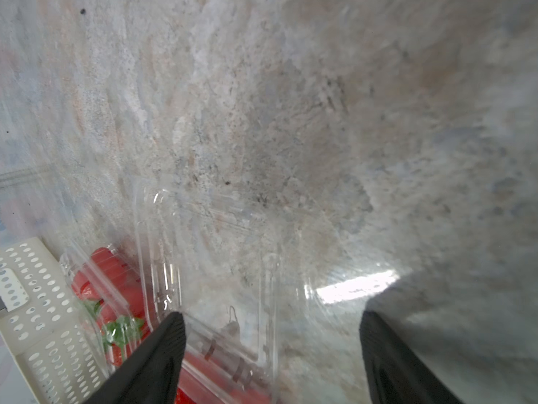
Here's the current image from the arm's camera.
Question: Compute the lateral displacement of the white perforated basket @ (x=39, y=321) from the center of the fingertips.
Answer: 30.2 cm left

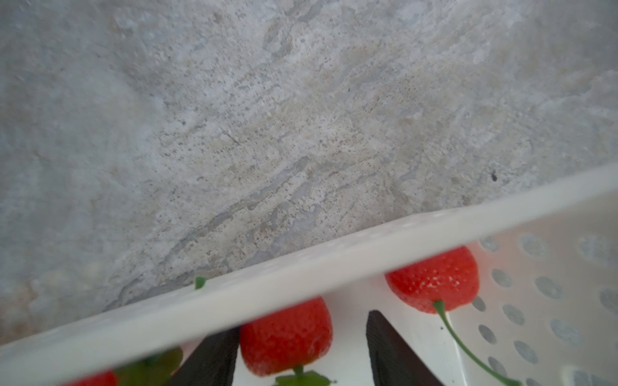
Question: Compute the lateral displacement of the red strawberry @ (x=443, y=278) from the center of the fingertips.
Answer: 5.9 cm right

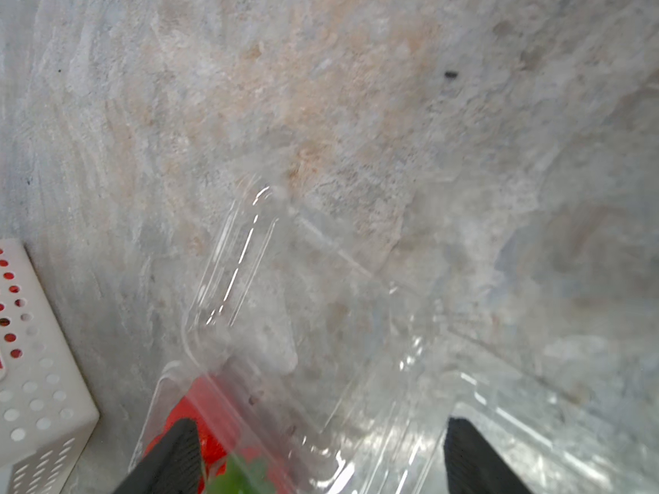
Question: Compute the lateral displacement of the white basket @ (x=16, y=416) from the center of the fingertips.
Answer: 22.8 cm left

